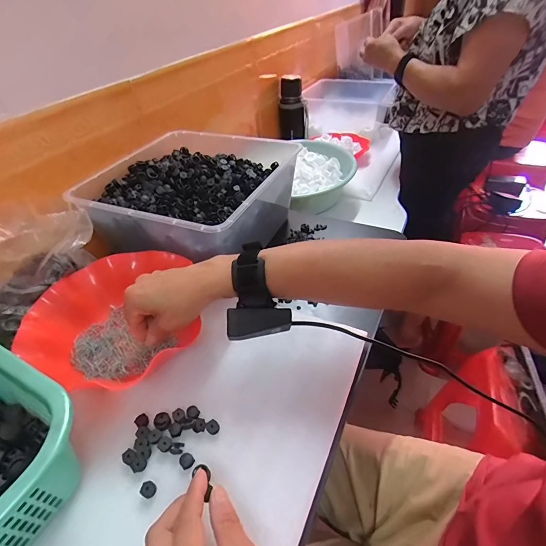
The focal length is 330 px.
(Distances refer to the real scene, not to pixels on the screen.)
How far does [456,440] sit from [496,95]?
980 millimetres

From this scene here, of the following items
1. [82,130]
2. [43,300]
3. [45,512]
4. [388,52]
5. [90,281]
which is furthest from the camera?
[388,52]

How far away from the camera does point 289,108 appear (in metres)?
1.062

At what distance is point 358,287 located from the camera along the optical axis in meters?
0.337

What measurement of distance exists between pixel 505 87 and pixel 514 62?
1.78 inches

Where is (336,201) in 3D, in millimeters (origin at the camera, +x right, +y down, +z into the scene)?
(169, -191, 887)

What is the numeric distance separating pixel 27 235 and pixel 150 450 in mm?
357

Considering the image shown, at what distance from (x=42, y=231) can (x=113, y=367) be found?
0.810ft

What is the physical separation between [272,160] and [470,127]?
48.6 centimetres

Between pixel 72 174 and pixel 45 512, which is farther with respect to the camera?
pixel 72 174

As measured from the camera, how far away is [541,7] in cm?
60.0

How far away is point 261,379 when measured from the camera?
39.7 cm

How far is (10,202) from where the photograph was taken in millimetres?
468

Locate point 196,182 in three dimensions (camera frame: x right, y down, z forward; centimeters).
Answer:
(-13.9, -16.3, 60.2)

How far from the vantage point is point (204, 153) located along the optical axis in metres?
0.715

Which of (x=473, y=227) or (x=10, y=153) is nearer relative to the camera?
(x=10, y=153)

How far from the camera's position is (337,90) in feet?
4.386

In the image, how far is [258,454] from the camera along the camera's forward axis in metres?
0.340

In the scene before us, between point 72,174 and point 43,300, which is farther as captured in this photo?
point 72,174

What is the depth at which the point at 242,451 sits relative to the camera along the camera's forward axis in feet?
1.124

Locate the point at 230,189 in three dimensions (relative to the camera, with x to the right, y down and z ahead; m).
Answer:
(-0.077, -0.150, 0.599)

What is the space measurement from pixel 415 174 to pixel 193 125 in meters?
0.844

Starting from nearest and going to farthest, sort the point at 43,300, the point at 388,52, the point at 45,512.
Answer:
the point at 45,512, the point at 43,300, the point at 388,52
